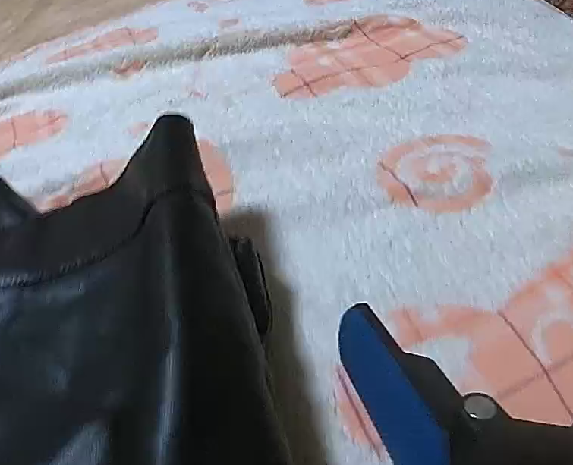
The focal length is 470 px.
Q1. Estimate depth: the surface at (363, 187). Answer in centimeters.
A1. 24.6 cm.

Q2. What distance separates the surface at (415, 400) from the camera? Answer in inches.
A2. 3.4 in.

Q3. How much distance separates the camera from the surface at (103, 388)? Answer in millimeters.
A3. 148 mm.

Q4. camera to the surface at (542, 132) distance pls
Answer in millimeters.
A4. 245 mm.

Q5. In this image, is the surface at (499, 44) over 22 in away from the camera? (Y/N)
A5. N.

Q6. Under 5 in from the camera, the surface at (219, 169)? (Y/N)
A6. N.

